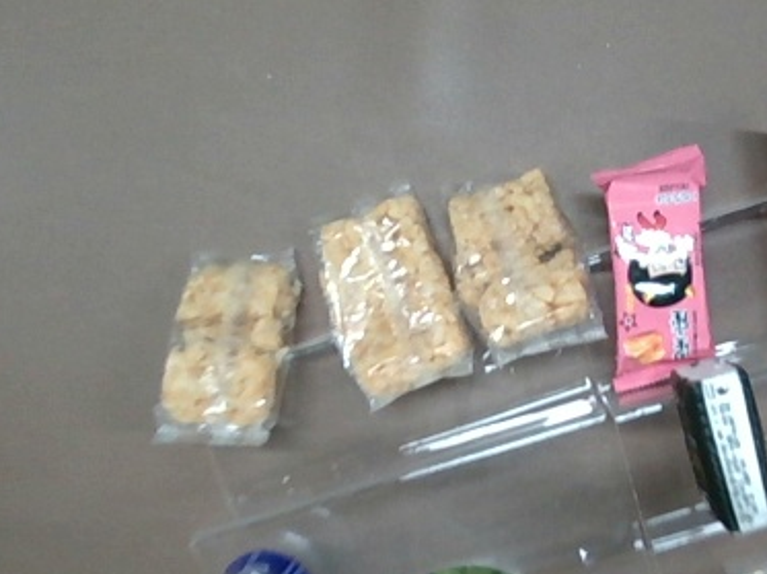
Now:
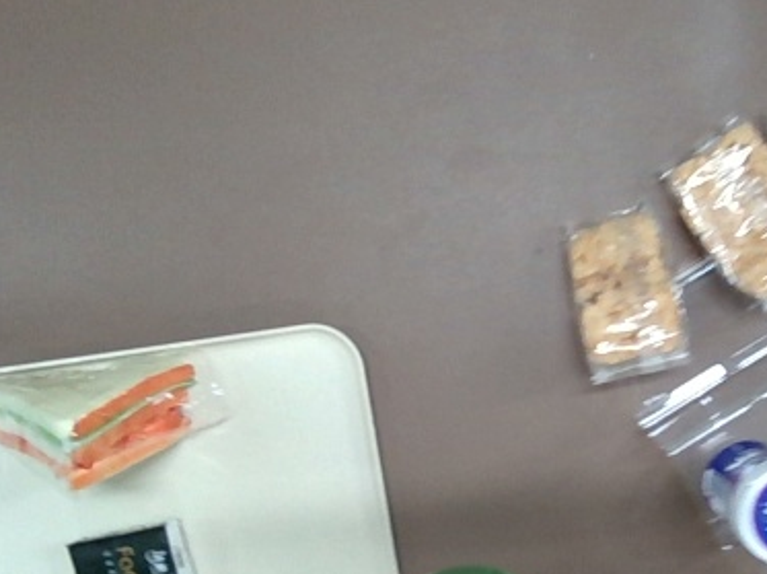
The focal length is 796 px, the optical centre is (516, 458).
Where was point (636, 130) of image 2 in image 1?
[301, 171]
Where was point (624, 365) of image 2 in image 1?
[193, 427]
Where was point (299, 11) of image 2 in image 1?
out of view
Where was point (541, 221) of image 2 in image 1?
[177, 243]
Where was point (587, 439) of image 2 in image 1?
[181, 494]
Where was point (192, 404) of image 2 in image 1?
out of view
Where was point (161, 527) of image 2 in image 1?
out of view
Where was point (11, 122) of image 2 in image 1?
out of view
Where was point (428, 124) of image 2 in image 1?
[72, 103]
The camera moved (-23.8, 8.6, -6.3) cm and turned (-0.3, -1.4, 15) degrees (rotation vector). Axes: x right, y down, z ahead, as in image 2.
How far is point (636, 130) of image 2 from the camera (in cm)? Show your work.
In image 1: (301, 171)
Lens distortion: small
Without the rotation = (301, 171) rotated by (0.3, 1.4, -15) degrees = (254, 231)
Shift in x = 254 − 636 = -382 px
Pixels from centre = 254 − 516 = -262 px
Depth = (focal length × move right − pixels from centre × move ahead) / shift = (796 × (-23.8) − (-262) × (-6.3)) / (-382) = (-18944.8 − 1650.6) / (-382) = -20595.4 / (-382) = 53.9 cm
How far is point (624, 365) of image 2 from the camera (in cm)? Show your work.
In image 1: (193, 427)
Lens distortion: small
Without the rotation = (193, 427) rotated by (0.3, 1.4, -15) degrees = (218, 505)
Shift in x = 218 − 624 = -406 px
Pixels from centre = 218 − 516 = -298 px
Depth = (focal length × move right − pixels from centre × move ahead) / shift = (796 × (-23.8) − (-298) × (-6.3)) / (-406) = (-18944.8 − 1877.4) / (-406) = -20822.2 / (-406) = 51.3 cm
